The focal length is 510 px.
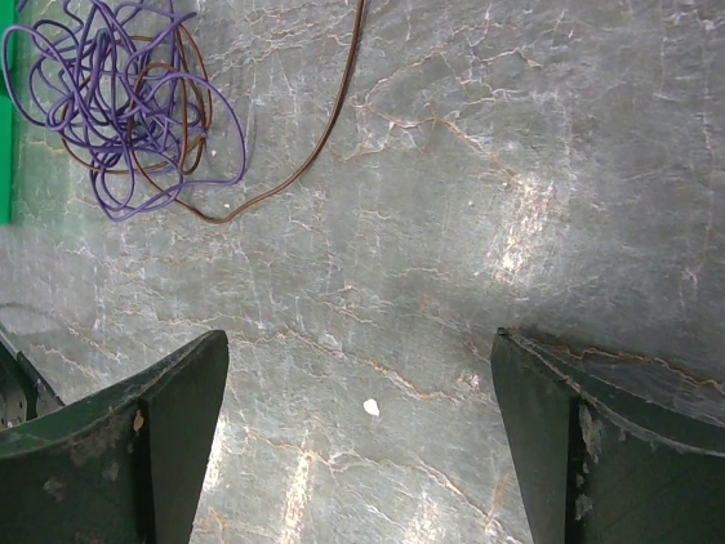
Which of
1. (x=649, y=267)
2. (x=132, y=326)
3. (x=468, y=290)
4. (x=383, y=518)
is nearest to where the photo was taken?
(x=649, y=267)

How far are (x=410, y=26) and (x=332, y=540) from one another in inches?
7.77

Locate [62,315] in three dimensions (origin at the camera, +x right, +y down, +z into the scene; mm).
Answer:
(-215, 31, 360)

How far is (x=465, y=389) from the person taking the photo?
6.36 inches

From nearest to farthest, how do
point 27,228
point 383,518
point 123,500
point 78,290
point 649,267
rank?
1. point 123,500
2. point 649,267
3. point 383,518
4. point 78,290
5. point 27,228

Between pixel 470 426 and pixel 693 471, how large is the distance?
0.344ft

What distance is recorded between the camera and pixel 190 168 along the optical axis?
247 mm

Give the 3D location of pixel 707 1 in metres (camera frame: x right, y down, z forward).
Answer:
(0.079, -0.062, 0.115)

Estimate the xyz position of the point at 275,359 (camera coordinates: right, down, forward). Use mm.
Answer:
(-38, 38, 218)

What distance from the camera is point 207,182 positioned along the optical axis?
237mm

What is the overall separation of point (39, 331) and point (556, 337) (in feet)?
1.30

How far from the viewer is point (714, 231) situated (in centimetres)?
11.7

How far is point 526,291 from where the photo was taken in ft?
0.48

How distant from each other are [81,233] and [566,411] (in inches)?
12.86

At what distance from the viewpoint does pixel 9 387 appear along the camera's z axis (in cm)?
41.8

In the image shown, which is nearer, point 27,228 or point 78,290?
point 78,290

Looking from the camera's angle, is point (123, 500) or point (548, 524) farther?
point (548, 524)

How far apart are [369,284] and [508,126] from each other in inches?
2.81

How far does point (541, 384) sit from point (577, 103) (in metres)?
0.08

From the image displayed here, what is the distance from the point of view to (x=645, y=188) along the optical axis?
125 millimetres

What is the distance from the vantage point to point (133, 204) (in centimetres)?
28.4

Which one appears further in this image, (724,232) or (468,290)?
(468,290)

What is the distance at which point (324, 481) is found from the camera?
205 mm
